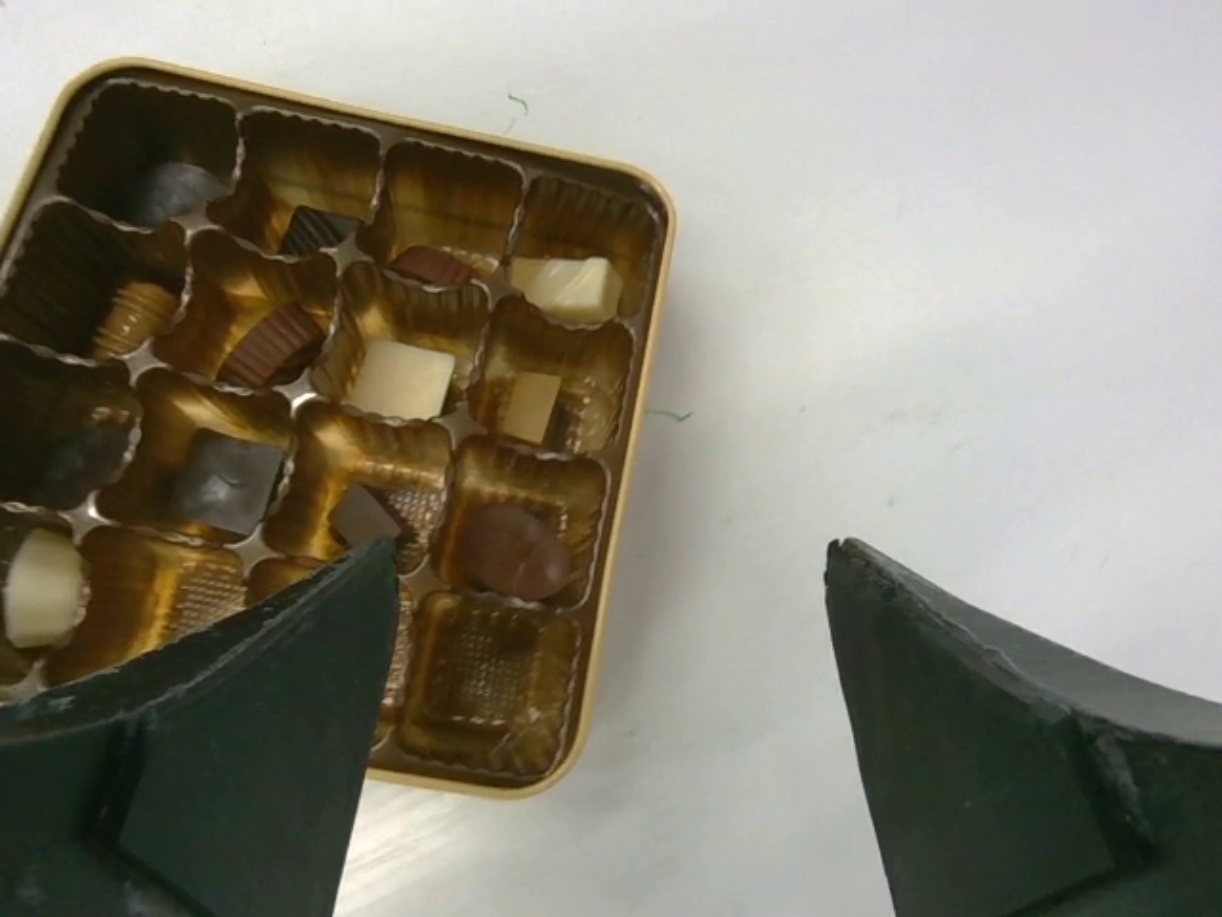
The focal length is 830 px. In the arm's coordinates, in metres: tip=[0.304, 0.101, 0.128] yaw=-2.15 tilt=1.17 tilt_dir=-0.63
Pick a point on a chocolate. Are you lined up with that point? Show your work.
Chocolate: at (512, 553)
Spot straight below the gripper: (580, 599)
Gap right in the image ≈ -0.018 m
Gap up in the image ≈ 0.017 m
Image right, in the arm's axes = (cos(yaw), sin(yaw)) = (cos(-2.15), sin(-2.15)) = (-0.547, -0.837)
Image up, in the arm's axes = (-sin(yaw), cos(yaw)) = (0.837, -0.547)
Move = gap right × image right + gap up × image up = -0.018 × (-0.547, -0.837) + 0.017 × (0.837, -0.547) = (0.024, 0.006) m
New position = tip + move = (0.304, 0.101) + (0.024, 0.006) = (0.328, 0.107) m
Distance to move = √(0.024² + 0.006²) = 0.025 m
Lined up (within 0.02 m)? 0.025 ≥ 0.02, so no
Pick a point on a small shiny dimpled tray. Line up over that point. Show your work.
Small shiny dimpled tray: at (400, 352)
Spot straight below the gripper: (580, 599)
Gap right in the image ≈ -0.055 m
Gap up in the image ≈ 0.076 m
Image right, in the arm's axes = (cos(yaw), sin(yaw)) = (cos(-2.15), sin(-2.15)) = (-0.547, -0.837)
Image up, in the arm's axes = (-sin(yaw), cos(yaw)) = (0.837, -0.547)
Move = gap right × image right + gap up × image up = -0.055 × (-0.547, -0.837) + 0.076 × (0.837, -0.547) = (0.094, 0.004) m
New position = tip + move = (0.304, 0.101) + (0.094, 0.004) = (0.398, 0.105) m
Distance to move = √(0.094² + 0.004²) = 0.094 m
Lined up before moving (within 0.02 m)? 0.094 ≥ 0.02, so no
